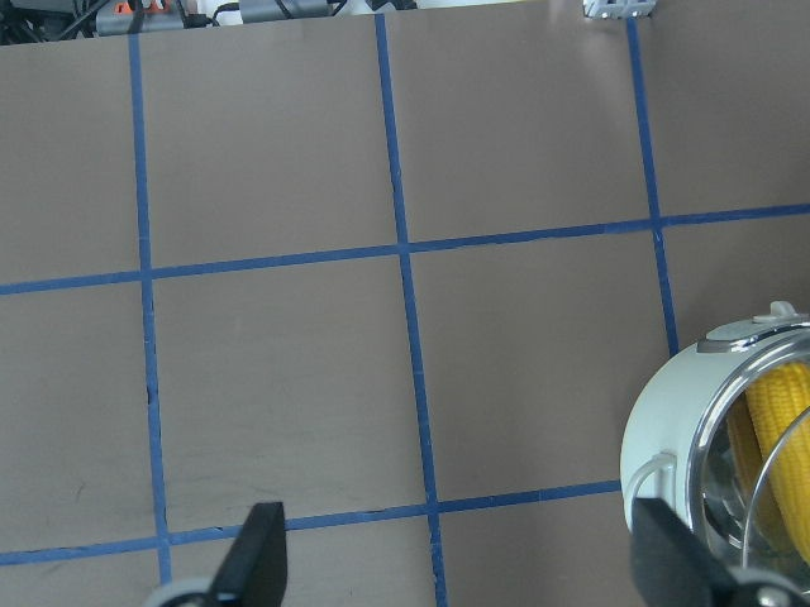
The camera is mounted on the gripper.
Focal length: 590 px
lens-to-corn seen at <777, 397> distance	45.8 centimetres
the corn seen at <777, 397> left-right relation to gripper	right
